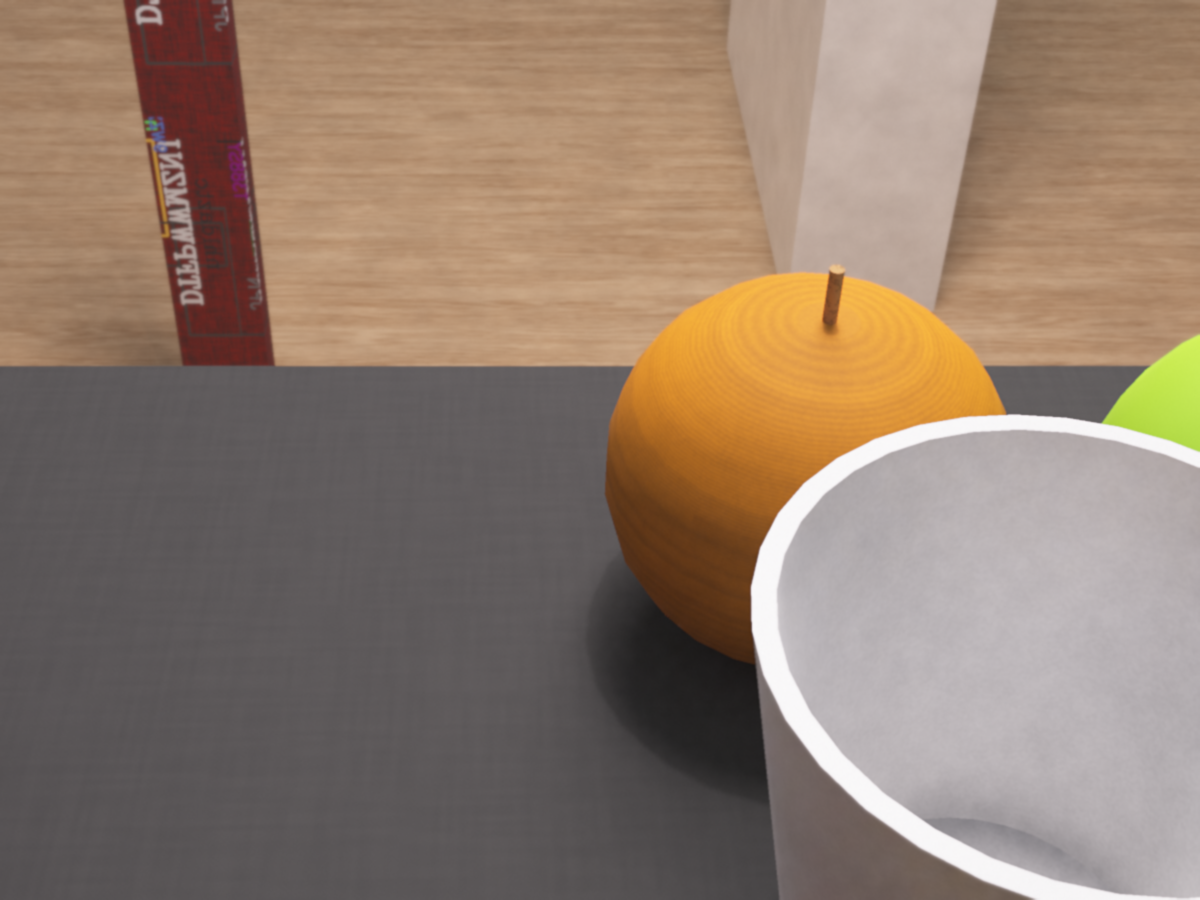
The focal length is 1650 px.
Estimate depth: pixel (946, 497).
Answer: 0.239 meters
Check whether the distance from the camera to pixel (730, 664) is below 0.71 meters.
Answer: Yes
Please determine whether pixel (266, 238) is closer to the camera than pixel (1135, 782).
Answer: No
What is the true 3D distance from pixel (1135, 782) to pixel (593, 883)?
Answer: 0.086 meters
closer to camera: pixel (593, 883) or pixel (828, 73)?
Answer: Pixel (593, 883)
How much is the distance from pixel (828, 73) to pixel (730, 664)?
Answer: 1.339 meters
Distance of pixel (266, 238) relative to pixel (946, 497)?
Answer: 1.656 meters
